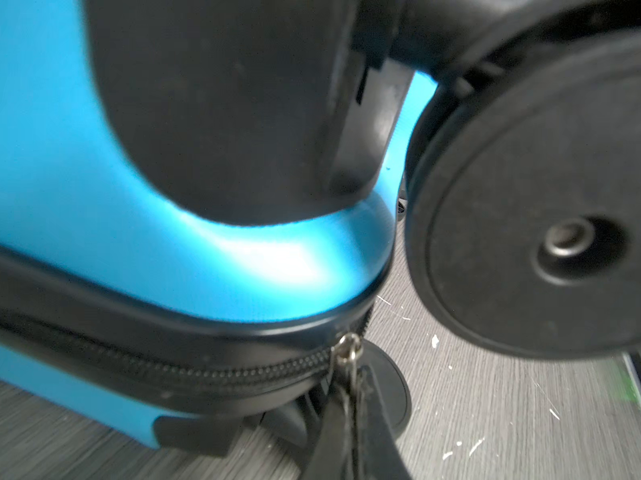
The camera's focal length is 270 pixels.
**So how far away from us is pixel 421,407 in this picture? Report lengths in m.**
~0.193 meters

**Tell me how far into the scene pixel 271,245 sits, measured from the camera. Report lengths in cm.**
~7.1 centimeters

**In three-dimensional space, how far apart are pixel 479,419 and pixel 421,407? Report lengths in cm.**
~5.1 centimeters

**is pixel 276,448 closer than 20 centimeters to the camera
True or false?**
True

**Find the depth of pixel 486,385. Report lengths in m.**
~0.222 meters

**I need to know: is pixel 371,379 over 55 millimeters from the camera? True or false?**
True

